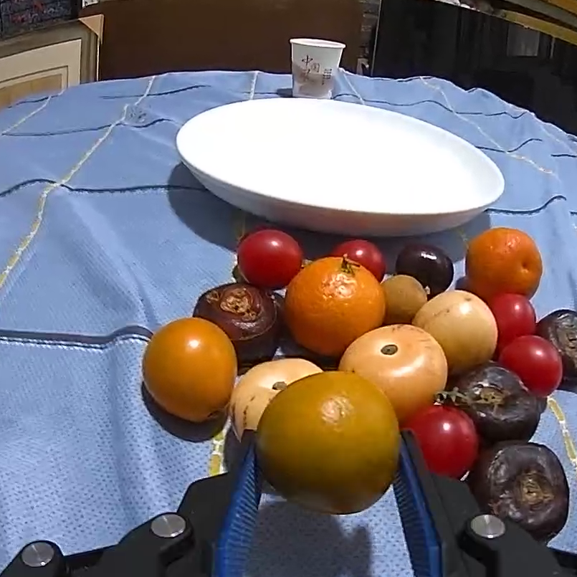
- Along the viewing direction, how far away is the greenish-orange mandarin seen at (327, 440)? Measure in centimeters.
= 9.4
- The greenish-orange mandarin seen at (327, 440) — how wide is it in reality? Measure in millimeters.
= 33
